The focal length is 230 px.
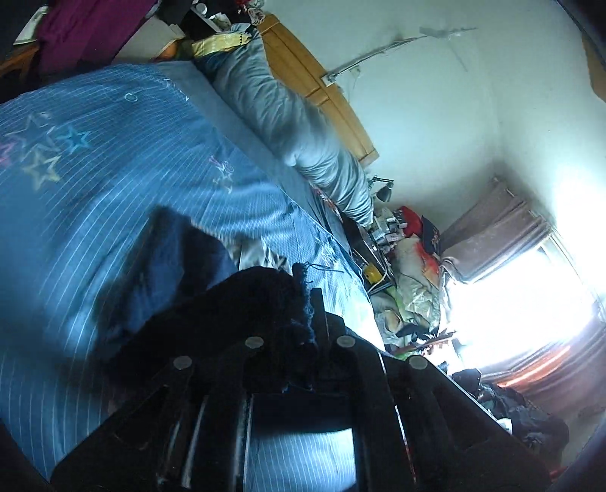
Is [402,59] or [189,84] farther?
[402,59]

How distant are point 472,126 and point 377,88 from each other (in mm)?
1016

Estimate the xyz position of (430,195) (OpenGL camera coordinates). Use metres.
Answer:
(1.245, 0.490, -1.915)

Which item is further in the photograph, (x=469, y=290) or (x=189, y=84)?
(x=469, y=290)

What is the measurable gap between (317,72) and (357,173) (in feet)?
2.471

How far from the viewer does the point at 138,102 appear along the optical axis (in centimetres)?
35.4

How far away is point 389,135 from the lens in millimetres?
1557

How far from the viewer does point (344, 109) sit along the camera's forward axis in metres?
1.394

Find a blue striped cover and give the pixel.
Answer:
[114,151]

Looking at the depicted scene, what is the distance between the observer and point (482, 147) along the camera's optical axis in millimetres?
1550

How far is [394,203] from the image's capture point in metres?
1.960

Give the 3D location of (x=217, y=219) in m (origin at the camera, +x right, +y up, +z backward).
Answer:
(-0.163, 0.054, -0.443)

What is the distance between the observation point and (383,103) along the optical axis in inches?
54.80

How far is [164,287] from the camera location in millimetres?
256

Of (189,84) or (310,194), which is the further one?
(310,194)

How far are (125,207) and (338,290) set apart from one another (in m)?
0.751

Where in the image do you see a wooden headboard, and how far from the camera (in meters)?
[322,87], 1.283 meters

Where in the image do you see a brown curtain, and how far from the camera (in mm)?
(492,231), 1352 mm

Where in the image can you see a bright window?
[523, 303]

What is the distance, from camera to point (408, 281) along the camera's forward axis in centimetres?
154.5

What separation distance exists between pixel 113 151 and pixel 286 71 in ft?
4.512
